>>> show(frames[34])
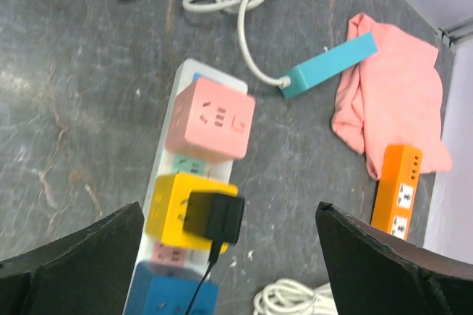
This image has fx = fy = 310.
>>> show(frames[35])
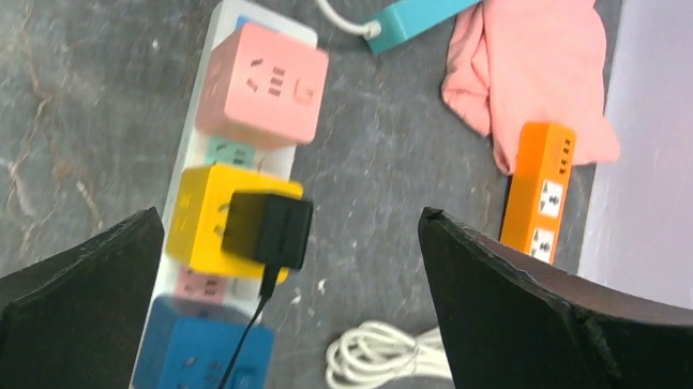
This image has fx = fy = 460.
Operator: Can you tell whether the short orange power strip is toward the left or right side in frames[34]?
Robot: right
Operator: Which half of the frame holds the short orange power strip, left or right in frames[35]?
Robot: right
